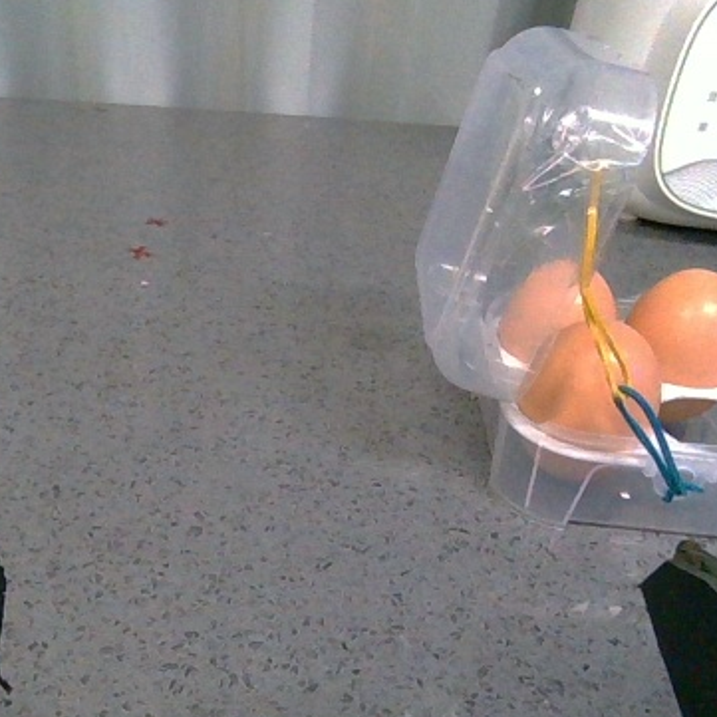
Query: Is the gripper currently to the right of the egg at (545,320), so that it must move left?
Options: Yes | No
Result: No
Query: After a 30 cm push forward along its pointing axis, is the end effector still shy of the egg at (545,320)?
Options: No | Yes
Result: No
